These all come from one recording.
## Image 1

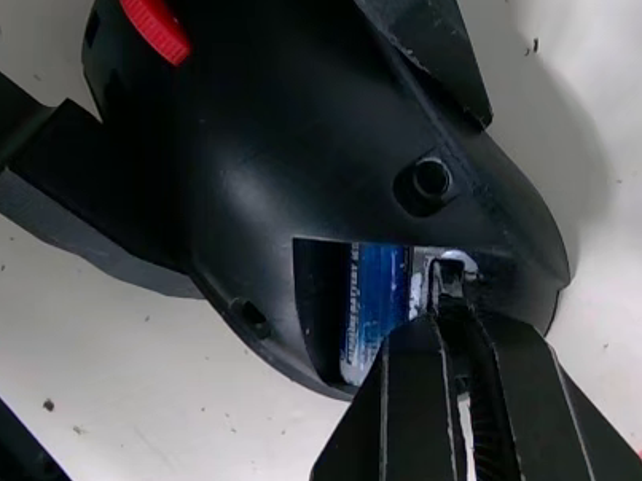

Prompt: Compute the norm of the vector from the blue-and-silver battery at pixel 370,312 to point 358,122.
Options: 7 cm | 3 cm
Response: 3 cm

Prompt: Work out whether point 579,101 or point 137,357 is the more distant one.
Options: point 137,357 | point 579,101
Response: point 137,357

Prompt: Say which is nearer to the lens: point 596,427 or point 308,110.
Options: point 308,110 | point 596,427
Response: point 596,427

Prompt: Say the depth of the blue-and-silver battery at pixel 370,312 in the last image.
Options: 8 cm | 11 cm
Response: 11 cm

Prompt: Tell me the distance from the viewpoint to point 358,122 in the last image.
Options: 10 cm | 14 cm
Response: 10 cm

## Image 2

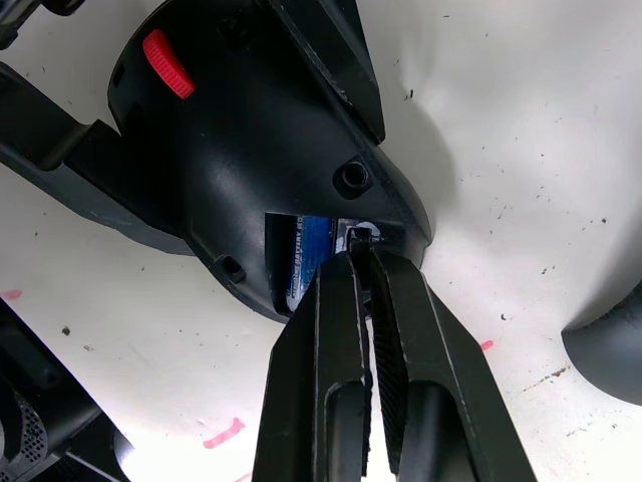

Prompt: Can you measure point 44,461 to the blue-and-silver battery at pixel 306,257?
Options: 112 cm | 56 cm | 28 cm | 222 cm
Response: 28 cm

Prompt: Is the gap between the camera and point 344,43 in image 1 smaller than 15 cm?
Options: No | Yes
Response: Yes

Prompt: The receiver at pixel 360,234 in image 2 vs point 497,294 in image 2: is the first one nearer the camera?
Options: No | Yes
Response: Yes

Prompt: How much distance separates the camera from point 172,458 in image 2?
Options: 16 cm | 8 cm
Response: 16 cm

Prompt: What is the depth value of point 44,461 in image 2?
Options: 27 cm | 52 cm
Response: 27 cm

